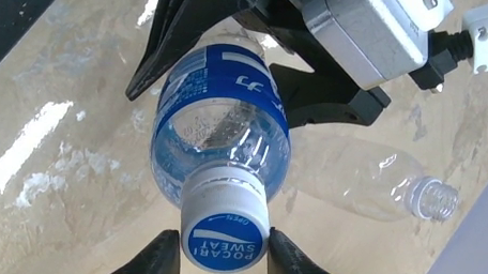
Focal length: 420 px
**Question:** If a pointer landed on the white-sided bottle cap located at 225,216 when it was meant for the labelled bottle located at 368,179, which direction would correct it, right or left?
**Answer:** Right

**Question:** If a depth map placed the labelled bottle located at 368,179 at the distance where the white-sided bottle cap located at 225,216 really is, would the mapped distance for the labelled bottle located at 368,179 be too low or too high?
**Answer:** Too low

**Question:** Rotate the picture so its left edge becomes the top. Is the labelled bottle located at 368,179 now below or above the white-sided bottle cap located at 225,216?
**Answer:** Below

